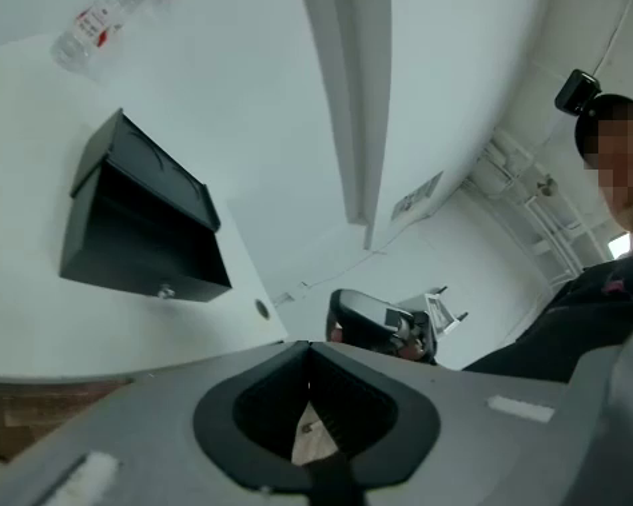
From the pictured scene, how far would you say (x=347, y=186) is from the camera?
1.150m

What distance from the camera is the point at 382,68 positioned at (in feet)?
1.558

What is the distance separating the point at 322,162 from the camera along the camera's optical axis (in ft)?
2.896

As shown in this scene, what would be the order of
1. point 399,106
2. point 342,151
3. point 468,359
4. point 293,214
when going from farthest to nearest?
point 468,359 → point 293,214 → point 342,151 → point 399,106

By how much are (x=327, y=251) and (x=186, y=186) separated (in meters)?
1.537

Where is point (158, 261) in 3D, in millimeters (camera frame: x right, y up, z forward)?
(-235, -13, 252)

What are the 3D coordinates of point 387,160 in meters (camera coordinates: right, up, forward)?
(0.331, 0.421, 0.854)

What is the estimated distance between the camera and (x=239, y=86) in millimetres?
440

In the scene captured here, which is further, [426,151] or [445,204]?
[445,204]

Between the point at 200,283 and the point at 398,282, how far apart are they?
6.434ft

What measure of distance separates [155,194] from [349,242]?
1.696 meters

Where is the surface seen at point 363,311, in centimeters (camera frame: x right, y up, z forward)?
(4.8, -5.9, 19.6)

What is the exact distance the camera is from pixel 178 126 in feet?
1.429

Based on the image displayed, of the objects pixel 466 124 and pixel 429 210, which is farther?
pixel 429 210

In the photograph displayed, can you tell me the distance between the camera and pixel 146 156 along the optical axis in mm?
228

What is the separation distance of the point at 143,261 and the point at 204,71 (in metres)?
0.495

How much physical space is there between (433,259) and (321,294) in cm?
119.7

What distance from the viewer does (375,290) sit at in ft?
6.395

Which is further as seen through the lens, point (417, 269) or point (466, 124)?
point (417, 269)

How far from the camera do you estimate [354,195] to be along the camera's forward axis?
1.275m

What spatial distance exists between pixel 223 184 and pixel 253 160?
14.6cm

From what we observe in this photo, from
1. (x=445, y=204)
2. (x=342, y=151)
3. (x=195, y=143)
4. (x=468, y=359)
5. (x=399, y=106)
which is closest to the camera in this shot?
(x=195, y=143)

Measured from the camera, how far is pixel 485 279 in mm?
1744
